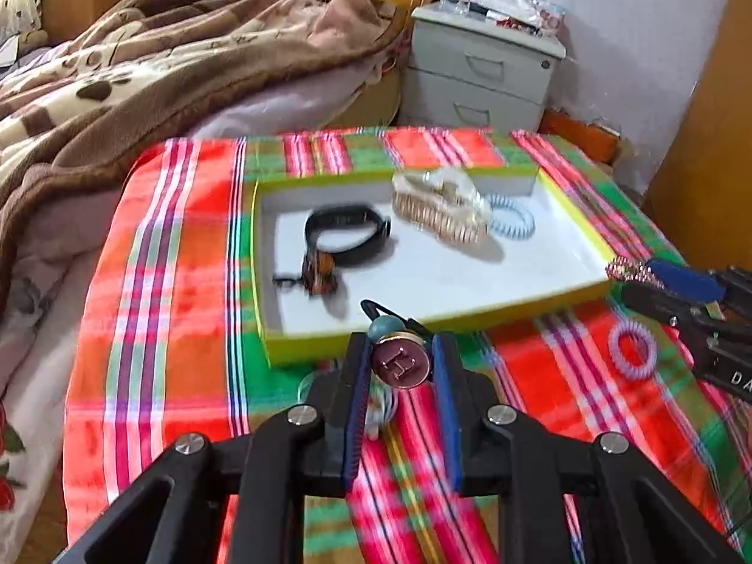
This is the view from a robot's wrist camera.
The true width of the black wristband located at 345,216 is 7 cm.
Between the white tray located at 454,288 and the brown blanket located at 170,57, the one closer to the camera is the white tray.
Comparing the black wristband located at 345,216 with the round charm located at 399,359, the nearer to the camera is the round charm.
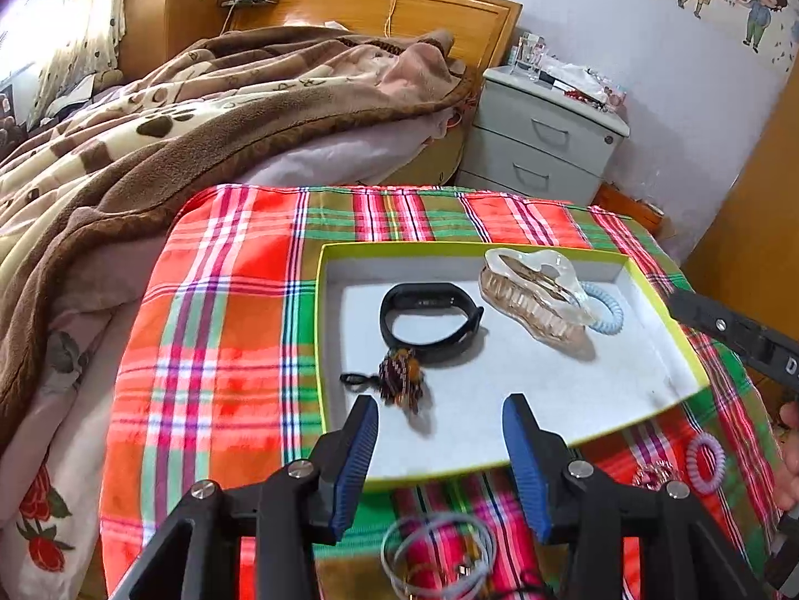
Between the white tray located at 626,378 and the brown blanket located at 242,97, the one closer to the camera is the white tray.
